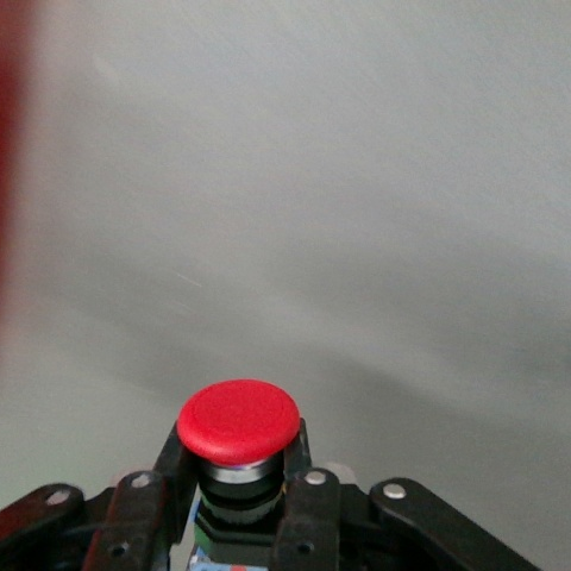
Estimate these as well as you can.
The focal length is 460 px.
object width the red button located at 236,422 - 36 mm
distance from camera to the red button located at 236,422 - 133 mm
